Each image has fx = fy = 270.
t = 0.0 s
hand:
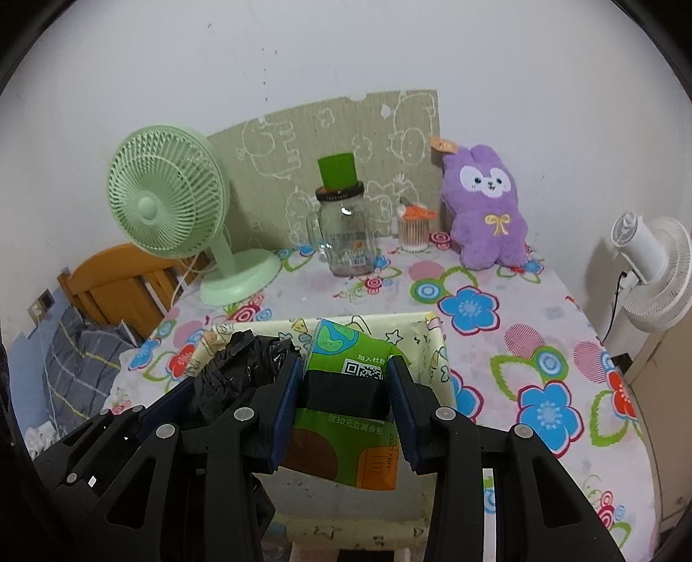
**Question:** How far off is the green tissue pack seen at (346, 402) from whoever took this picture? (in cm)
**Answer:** approximately 10.4 cm

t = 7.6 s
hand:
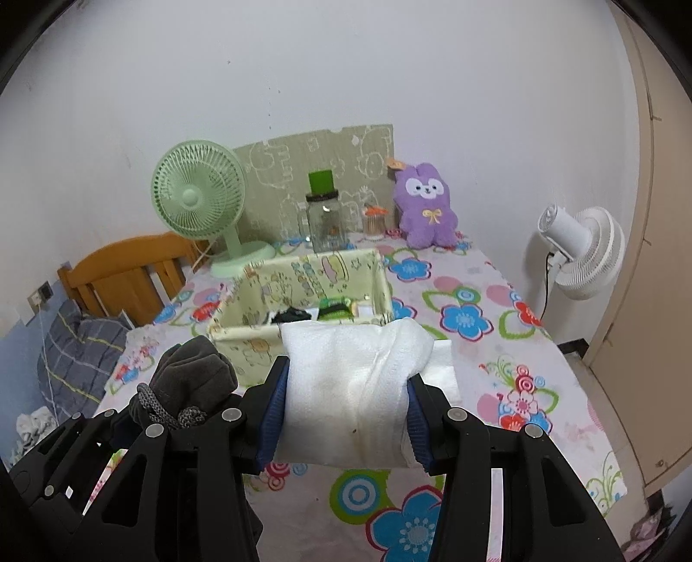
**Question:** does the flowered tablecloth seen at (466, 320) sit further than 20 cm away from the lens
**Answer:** yes

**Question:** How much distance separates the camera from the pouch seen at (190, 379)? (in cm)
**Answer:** approximately 10.0 cm

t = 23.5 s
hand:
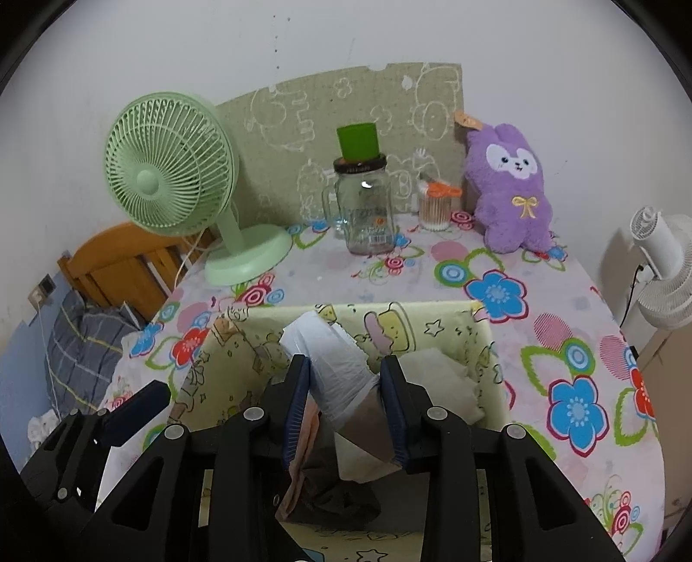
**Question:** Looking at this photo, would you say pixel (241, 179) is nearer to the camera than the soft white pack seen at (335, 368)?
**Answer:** no

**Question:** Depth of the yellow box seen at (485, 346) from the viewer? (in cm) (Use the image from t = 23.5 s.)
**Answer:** approximately 13.8 cm

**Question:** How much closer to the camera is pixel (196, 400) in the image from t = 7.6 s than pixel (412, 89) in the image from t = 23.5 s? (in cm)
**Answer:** 23.1 cm

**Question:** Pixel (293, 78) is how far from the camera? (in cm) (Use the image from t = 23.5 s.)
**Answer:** approximately 33.4 cm

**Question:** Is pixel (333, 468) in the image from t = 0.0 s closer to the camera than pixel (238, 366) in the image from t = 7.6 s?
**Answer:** yes

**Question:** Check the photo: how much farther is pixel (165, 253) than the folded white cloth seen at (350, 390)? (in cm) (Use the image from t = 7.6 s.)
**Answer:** approximately 60.1 cm

